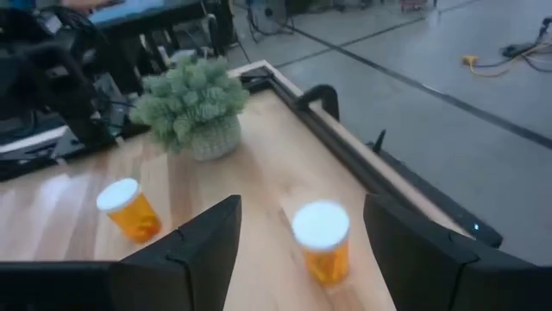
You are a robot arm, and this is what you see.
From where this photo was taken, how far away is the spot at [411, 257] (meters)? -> Its depth is about 0.074 m.
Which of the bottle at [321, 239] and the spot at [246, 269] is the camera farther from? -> The spot at [246, 269] is the more distant one.
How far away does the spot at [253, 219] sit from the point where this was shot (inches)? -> Around 12.7 in.
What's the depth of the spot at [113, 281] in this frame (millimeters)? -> Looks like 37 mm.
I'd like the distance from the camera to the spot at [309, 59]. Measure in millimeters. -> The depth is 3132 mm.
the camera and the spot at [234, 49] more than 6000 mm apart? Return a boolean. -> false
